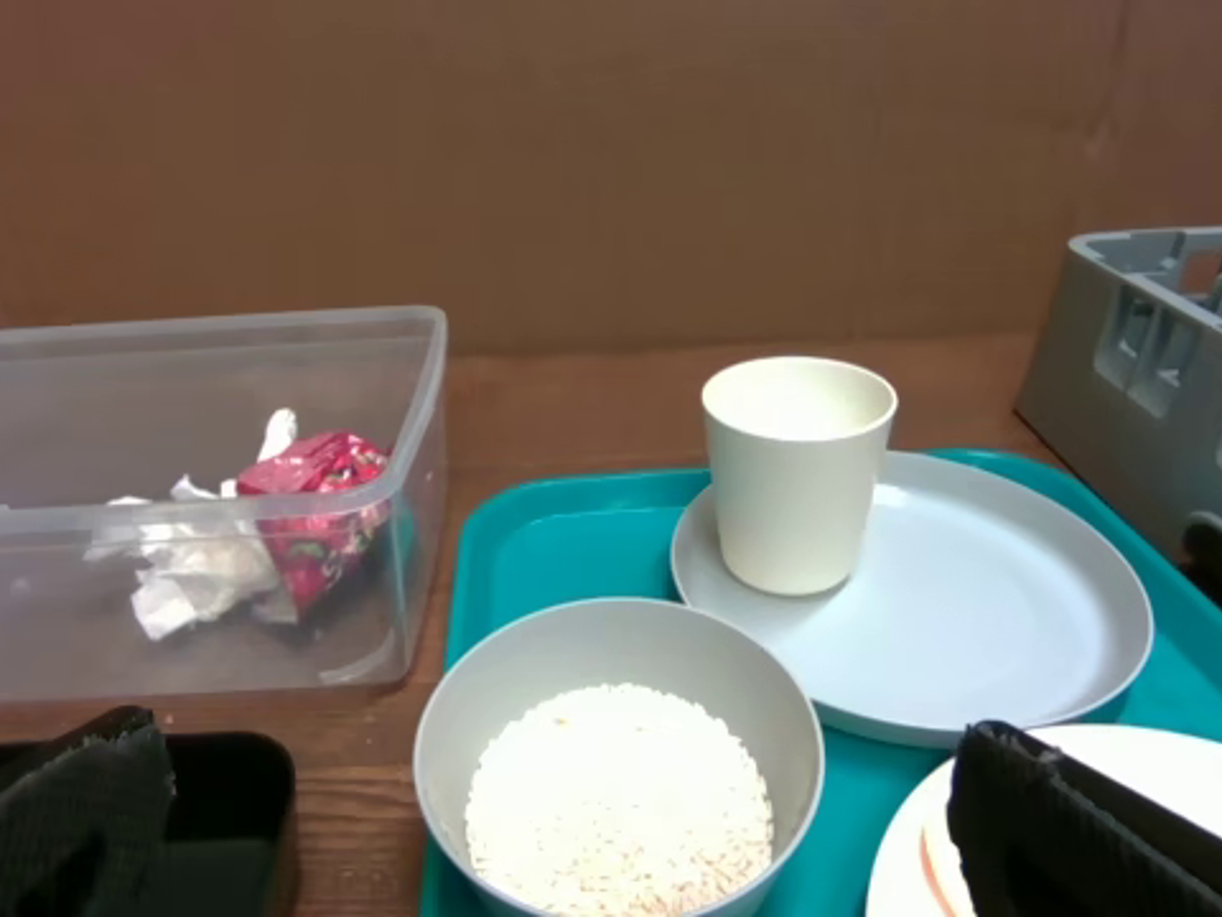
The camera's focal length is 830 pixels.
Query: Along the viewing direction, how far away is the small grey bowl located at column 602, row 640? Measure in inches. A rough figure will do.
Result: 12 in
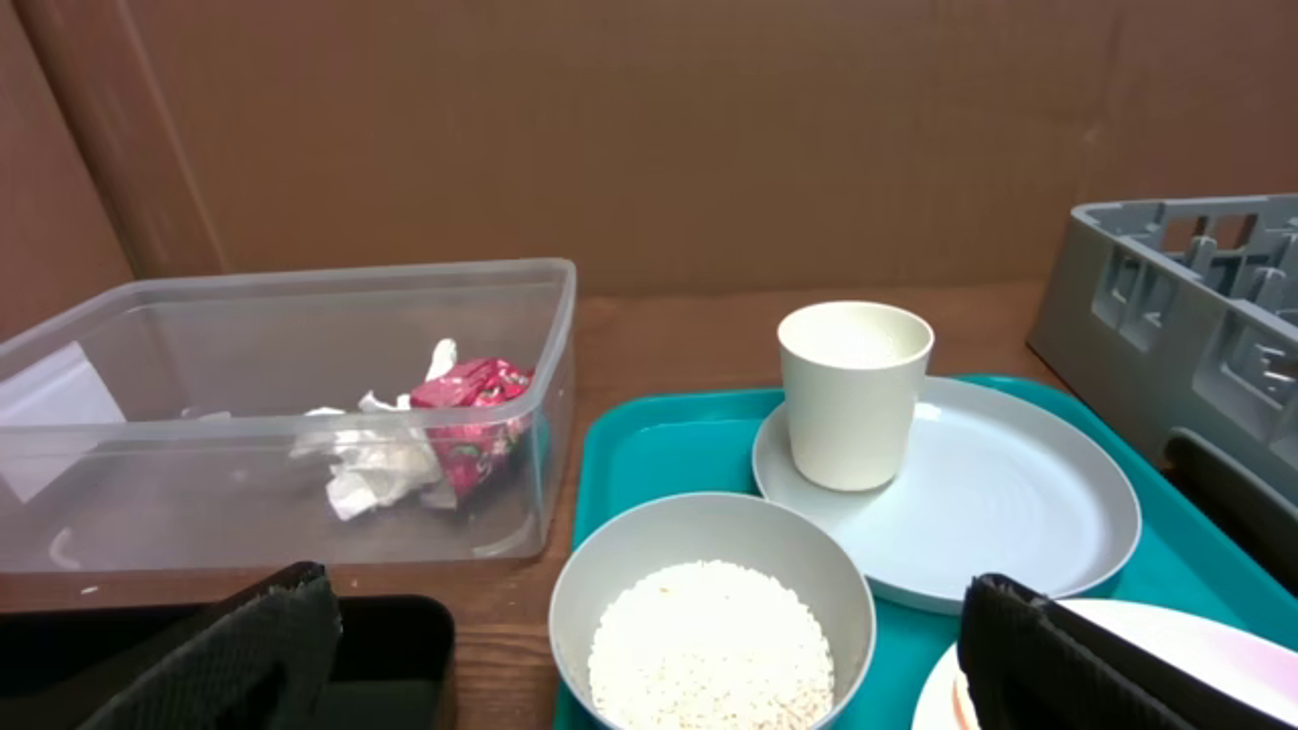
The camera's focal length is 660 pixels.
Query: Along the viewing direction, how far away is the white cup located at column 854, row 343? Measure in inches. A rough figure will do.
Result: 14 in
